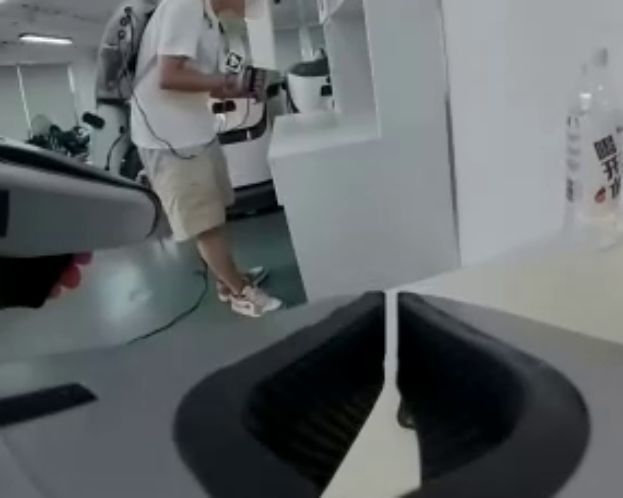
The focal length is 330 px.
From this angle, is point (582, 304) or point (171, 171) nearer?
point (582, 304)

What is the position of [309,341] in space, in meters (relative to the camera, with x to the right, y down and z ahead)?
(-0.001, 0.024, 0.090)

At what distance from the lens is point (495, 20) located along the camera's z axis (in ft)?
1.689

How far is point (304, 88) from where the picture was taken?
205.8 centimetres

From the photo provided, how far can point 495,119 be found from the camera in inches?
26.18

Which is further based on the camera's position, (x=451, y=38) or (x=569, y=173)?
(x=451, y=38)

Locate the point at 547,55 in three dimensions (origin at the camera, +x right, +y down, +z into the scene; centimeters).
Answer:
(40.1, -31.0, 39.8)

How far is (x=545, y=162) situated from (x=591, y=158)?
330 mm

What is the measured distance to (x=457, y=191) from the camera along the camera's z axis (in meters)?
1.072

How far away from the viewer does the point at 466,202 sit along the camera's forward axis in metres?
1.020

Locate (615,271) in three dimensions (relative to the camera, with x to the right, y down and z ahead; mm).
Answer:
(296, 47, 256)

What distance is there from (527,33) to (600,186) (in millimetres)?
392

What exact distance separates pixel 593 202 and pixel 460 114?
0.731 meters

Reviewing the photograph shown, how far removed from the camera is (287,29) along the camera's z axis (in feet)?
9.308

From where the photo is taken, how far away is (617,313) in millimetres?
222

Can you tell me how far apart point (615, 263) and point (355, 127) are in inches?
39.76

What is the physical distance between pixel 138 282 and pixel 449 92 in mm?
2090

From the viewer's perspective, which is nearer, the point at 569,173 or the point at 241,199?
the point at 569,173

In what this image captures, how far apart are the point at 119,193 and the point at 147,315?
1.904 meters

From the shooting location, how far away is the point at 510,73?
1.739 ft

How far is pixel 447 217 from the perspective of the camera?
1141 millimetres

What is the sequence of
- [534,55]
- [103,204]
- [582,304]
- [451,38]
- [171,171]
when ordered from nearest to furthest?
[103,204] → [582,304] → [534,55] → [451,38] → [171,171]

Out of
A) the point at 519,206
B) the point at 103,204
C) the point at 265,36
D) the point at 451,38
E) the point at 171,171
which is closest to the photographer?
the point at 103,204
